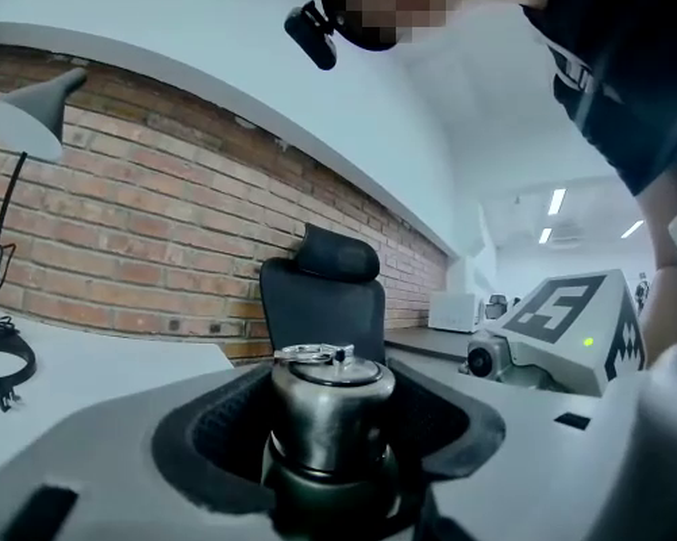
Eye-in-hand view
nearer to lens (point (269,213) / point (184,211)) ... point (184,211)
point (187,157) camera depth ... 17.2 in
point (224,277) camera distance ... 20.6 in
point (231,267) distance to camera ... 21.1 in
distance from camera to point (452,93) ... 64.1 in
